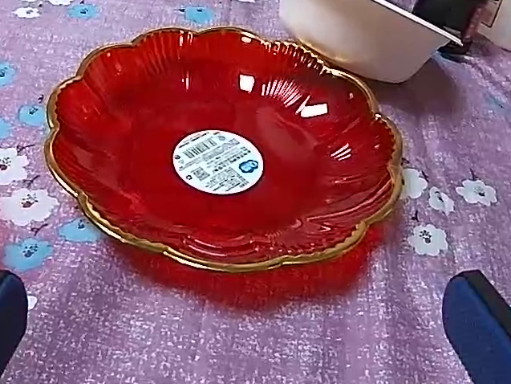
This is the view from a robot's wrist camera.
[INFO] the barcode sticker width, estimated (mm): 44
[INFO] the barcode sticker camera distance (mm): 243
